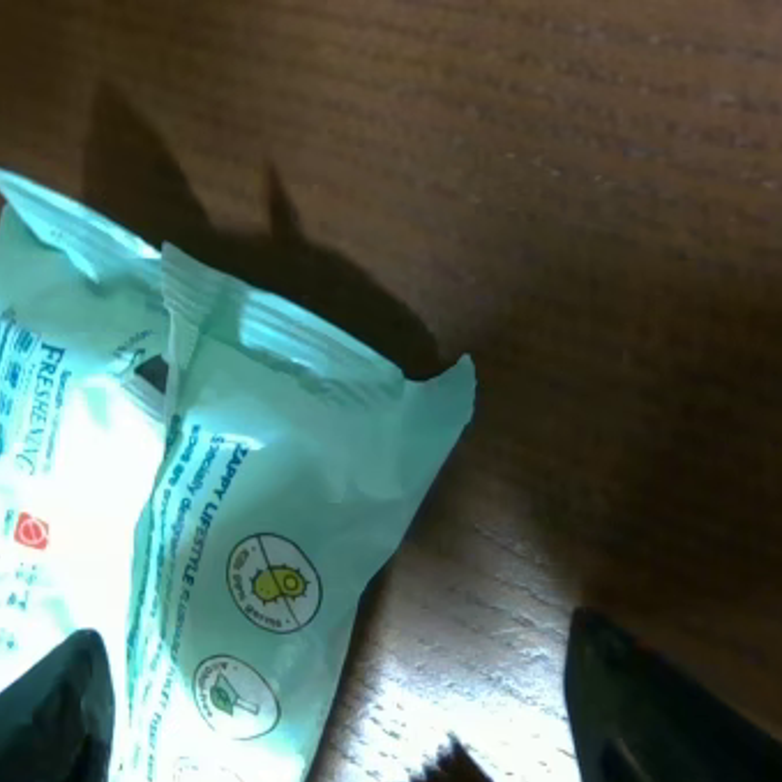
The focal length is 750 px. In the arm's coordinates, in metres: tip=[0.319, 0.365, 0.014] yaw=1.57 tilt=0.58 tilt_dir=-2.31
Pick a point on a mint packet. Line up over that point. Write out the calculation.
Mint packet: pixel (176, 575)
Going straight down, the gripper lands at: (320, 686)
Offset right in the image ~ -0.017 m
Offset up in the image ~ 0.014 m
Image right, in the arm's axes = (cos(yaw), sin(yaw)) = (cos(1.57), sin(1.57)) = (0.001, 1.000)
Image up, in the arm's axes = (-sin(yaw), cos(yaw)) = (-1.000, 0.001)
Move = offset right * image right + offset up * image up = -0.017 * (0.001, 1.000) + 0.014 * (-1.000, 0.001) = (-0.014, -0.017) m
New position = tip + move = (0.319, 0.365) + (-0.014, -0.017) = (0.305, 0.348) m
Distance to move = sqrt((-0.014)**2 + (-0.017)**2) = 0.022 m
Lined up before the move (within 0.02 m)? 0.022 >= 0.02, so no
